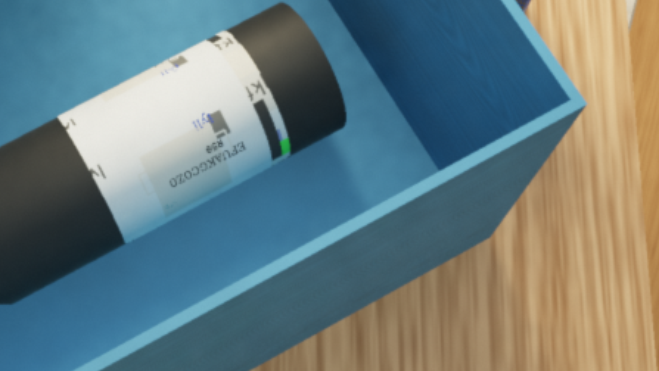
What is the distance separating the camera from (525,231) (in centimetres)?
77.9

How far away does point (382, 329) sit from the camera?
752mm

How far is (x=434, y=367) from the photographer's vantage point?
746mm

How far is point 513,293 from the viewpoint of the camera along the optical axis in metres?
0.766

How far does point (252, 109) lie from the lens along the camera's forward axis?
701 mm

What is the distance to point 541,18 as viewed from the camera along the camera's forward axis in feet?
2.721

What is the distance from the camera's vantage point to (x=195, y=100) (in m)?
0.694
